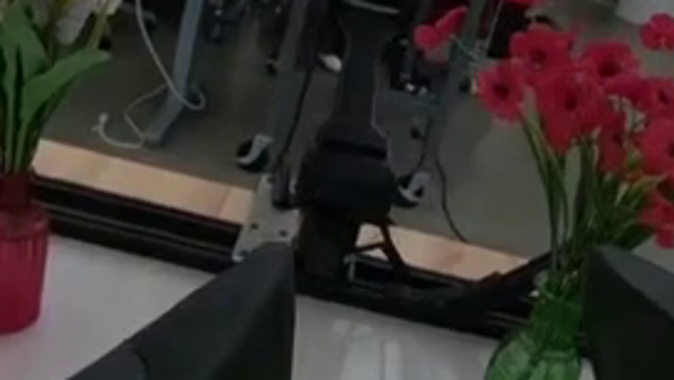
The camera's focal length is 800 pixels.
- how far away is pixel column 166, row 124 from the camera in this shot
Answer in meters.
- Somewhere near 3.066 meters.
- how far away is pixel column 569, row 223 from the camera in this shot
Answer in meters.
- Somewhere near 0.543 meters.
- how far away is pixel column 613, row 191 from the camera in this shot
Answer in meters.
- Somewhere near 0.490 meters.
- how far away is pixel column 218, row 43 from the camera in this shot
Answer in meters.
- Somewhere near 4.064 meters.
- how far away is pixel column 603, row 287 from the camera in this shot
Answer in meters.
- Somewhere near 0.098 meters.
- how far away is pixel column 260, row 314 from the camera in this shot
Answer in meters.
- Somewhere near 0.085 meters.
